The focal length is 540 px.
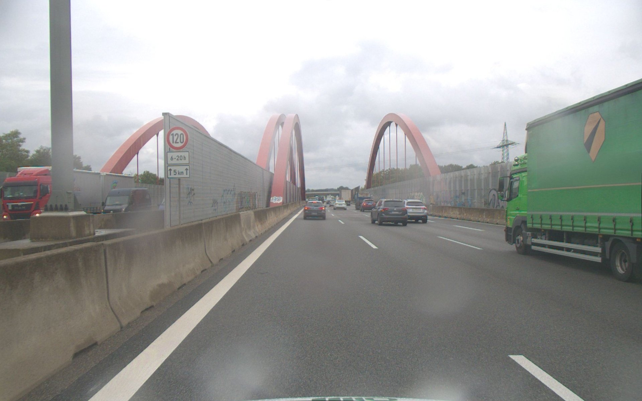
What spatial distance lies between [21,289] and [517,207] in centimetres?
1481

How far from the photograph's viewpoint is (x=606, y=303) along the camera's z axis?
834 cm

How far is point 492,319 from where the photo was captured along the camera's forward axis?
7022mm

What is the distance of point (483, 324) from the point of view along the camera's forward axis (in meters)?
6.83

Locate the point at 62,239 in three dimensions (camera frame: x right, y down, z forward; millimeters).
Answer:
(-6760, 1019, 13836)

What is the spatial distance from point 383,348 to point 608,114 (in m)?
8.47

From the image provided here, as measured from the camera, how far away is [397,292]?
9.04 meters

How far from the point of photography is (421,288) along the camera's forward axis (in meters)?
9.56

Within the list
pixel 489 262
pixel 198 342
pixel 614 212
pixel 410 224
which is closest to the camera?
pixel 198 342

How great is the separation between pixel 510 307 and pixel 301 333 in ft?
11.2

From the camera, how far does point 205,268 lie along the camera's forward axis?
37.7 ft

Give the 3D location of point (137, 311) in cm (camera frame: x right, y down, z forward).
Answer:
(-243, 140, 695)

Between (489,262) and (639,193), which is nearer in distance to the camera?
(639,193)

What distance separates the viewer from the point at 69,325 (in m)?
5.16

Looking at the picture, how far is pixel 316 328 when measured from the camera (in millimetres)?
6482

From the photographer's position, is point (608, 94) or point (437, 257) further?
point (437, 257)

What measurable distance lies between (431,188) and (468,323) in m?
58.5

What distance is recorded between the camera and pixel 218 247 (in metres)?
13.5

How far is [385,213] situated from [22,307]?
29.1 meters

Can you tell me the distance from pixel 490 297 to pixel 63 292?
6306 mm

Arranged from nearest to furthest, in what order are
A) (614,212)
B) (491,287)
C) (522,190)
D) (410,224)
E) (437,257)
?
(491,287), (614,212), (437,257), (522,190), (410,224)

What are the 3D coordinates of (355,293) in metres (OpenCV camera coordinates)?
(0.49, 1.52, 8.97)

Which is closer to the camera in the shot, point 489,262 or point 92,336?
point 92,336
